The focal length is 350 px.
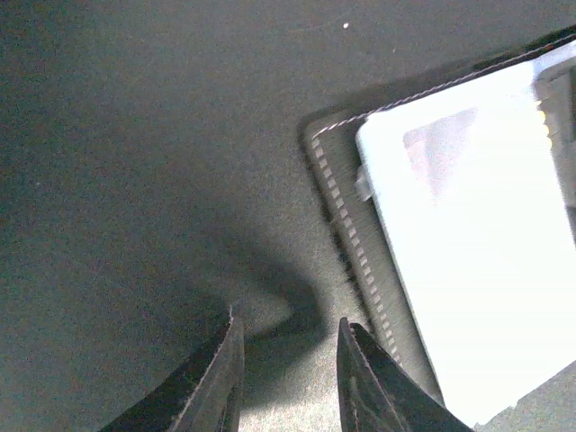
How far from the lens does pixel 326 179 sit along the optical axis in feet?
0.330

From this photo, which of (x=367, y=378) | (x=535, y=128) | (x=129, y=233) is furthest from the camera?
(x=535, y=128)

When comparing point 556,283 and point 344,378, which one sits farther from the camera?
point 556,283

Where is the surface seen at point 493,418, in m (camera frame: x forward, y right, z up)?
(0.117, 0.069, -0.067)

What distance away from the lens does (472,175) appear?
106 mm

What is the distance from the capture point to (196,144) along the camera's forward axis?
0.092 m

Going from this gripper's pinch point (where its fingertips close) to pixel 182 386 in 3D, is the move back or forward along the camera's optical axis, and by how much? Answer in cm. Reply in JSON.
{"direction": "back", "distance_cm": 3.7}

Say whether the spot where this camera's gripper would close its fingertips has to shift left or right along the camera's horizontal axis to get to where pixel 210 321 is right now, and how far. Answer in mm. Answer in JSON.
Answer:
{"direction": "left", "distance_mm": 22}

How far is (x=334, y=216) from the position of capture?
10.2cm

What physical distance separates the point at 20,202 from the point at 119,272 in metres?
0.028

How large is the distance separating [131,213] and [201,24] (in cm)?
5.2

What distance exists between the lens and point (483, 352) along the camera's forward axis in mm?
112

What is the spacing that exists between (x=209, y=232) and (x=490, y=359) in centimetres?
9.8

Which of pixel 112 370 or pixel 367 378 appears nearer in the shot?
pixel 367 378

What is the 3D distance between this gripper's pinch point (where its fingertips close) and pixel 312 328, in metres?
0.010

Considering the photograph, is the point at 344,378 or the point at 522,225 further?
the point at 522,225

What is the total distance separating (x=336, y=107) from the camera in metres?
0.100

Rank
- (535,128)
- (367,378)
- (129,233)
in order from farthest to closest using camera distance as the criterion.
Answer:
(535,128), (129,233), (367,378)

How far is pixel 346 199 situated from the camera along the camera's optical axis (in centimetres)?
10.2

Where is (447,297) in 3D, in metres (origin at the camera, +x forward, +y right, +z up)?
(0.107, 0.049, -0.024)

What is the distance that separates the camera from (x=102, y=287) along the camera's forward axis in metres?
0.089

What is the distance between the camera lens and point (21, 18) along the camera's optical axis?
0.081 metres

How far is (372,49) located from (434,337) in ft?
0.289

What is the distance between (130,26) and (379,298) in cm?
10.0

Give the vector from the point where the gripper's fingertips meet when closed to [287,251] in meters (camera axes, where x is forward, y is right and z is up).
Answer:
(0.004, -0.001, 0.024)

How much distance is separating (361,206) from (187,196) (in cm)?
4.9

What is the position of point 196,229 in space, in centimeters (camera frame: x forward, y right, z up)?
(9.3, -2.4, -0.3)
